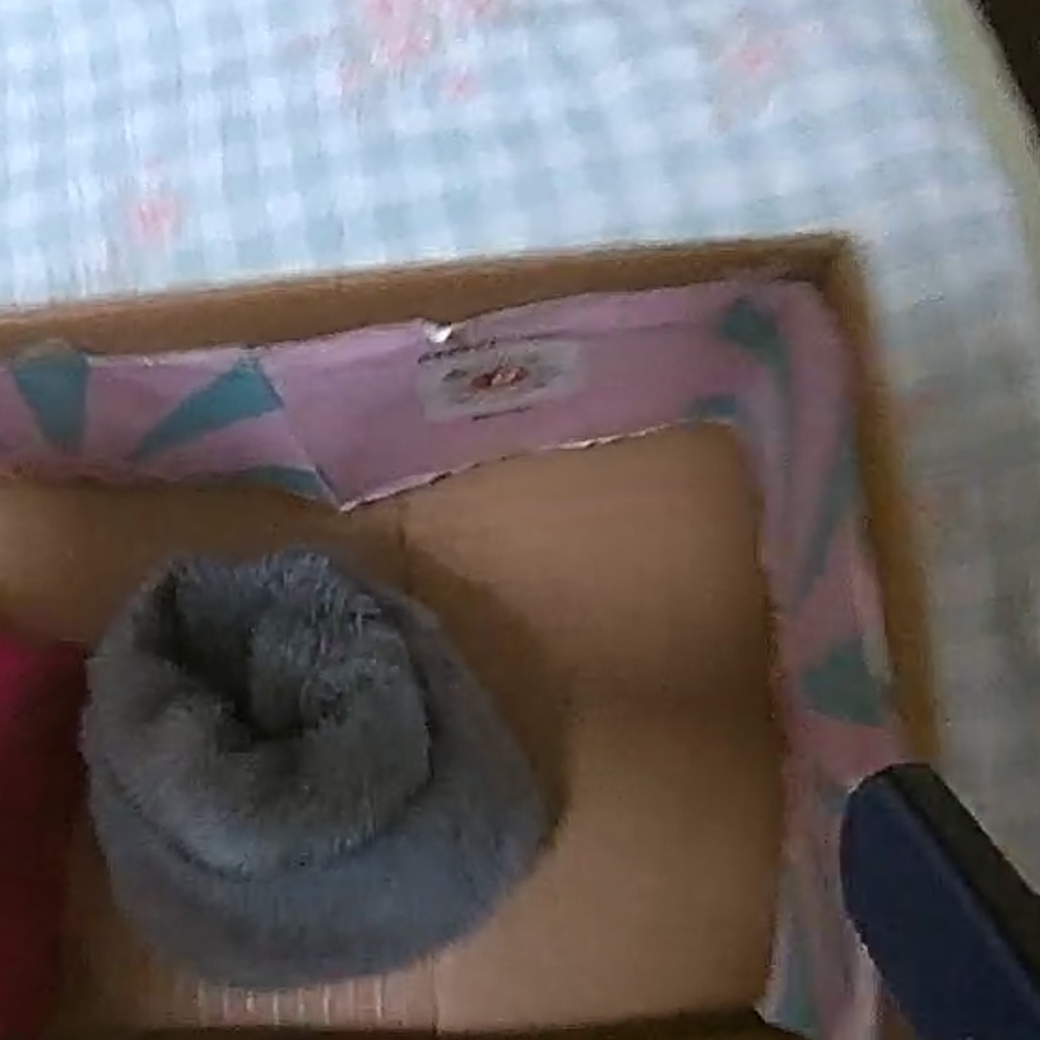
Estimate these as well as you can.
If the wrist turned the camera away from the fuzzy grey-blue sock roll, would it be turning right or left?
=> right
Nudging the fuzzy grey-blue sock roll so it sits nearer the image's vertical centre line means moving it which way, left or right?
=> right
